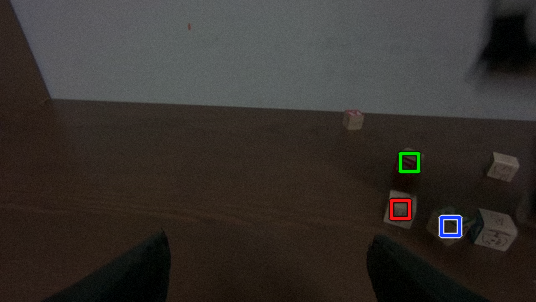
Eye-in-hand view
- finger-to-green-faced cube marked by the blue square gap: 28 cm
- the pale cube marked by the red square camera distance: 31 cm
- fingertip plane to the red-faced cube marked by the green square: 28 cm
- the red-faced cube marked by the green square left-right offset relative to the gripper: right: 20 cm
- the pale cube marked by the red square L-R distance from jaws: right: 15 cm
